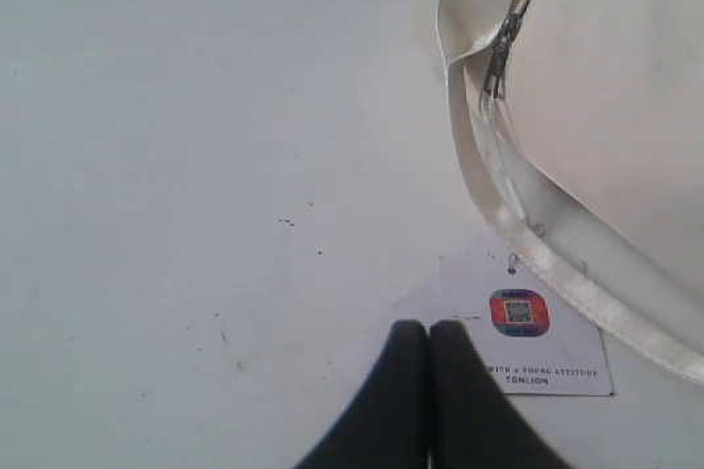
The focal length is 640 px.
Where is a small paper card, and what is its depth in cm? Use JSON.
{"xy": [532, 333], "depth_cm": 28.0}
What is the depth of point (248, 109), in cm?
39.9
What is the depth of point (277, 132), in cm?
38.3
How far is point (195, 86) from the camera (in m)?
0.418
